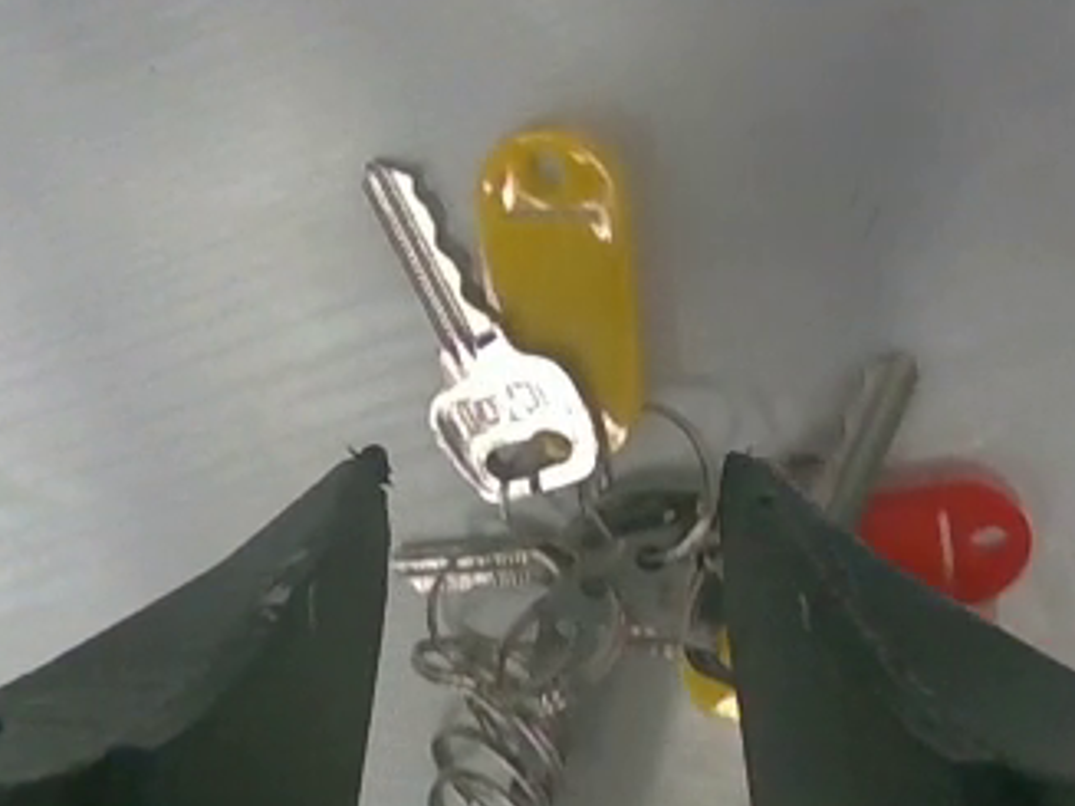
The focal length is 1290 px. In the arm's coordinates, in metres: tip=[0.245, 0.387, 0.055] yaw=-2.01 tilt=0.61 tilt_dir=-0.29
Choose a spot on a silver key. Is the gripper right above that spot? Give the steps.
Silver key: at (511, 419)
Where the gripper would land: (579, 389)
Error right in the picture ~ -0.010 m
Error up in the picture ~ -0.006 m
Picture right, in the arm's axes = (cos(yaw), sin(yaw)) = (cos(-2.01), sin(-2.01)) = (-0.425, -0.905)
Picture up, in the arm's axes = (-sin(yaw), cos(yaw)) = (0.905, -0.425)
Move = error right * picture right + error up * picture up = -0.010 * (-0.425, -0.905) + (-0.006) * (0.905, -0.425) = (-0.001, 0.012) m
New position = tip + move = (0.245, 0.387) + (-0.001, 0.012) = (0.244, 0.399) m
Length of the move = sqrt((-0.001)**2 + 0.012**2) = 0.012 m
Lined up (within 0.02 m)? 0.012 < 0.02, so yes
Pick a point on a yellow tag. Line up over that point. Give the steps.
Yellow tag: at (553, 215)
Where the gripper would land: (579, 389)
Error right in the picture ~ -0.003 m
Error up in the picture ~ 0.025 m
Picture right, in the arm's axes = (cos(yaw), sin(yaw)) = (cos(-2.01), sin(-2.01)) = (-0.425, -0.905)
Picture up, in the arm's axes = (-sin(yaw), cos(yaw)) = (0.905, -0.425)
Move = error right * picture right + error up * picture up = -0.003 * (-0.425, -0.905) + 0.025 * (0.905, -0.425) = (0.024, -0.008) m
New position = tip + move = (0.245, 0.387) + (0.024, -0.008) = (0.269, 0.379) m
Length of the move = sqrt(0.024**2 + (-0.008)**2) = 0.025 m
Lined up before moving (within 0.02 m)? 0.025 >= 0.02, so no
